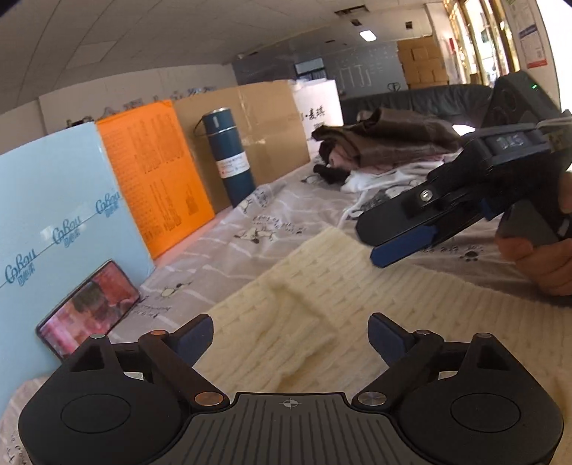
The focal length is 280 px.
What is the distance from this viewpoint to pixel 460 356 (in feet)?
0.253

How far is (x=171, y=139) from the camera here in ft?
1.680

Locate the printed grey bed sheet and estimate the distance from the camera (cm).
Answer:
[275, 213], 43.6 cm

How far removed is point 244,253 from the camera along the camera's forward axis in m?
0.357

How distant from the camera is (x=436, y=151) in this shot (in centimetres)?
43.5

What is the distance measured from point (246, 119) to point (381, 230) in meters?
0.621

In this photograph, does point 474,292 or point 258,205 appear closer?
point 474,292

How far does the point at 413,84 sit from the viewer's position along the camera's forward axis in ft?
10.584

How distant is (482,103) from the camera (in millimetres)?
1295

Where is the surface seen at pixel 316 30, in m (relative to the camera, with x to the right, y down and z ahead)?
(0.569, -4.074, 4.478)

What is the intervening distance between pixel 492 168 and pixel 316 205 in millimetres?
355

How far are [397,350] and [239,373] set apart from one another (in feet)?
0.392

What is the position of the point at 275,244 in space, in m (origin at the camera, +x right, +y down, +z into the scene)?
(-0.013, 0.015, 0.360)

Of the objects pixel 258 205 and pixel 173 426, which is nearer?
pixel 173 426

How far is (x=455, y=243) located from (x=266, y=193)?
0.395 m

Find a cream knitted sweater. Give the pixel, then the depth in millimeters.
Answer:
(328, 291), 225 millimeters

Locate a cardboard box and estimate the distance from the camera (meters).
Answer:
(261, 123), 0.705 meters

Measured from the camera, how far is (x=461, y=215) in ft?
0.609

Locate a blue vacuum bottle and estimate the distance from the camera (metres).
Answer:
[227, 157], 0.553 metres

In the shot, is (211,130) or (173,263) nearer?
(173,263)

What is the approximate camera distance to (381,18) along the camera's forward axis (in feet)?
12.593
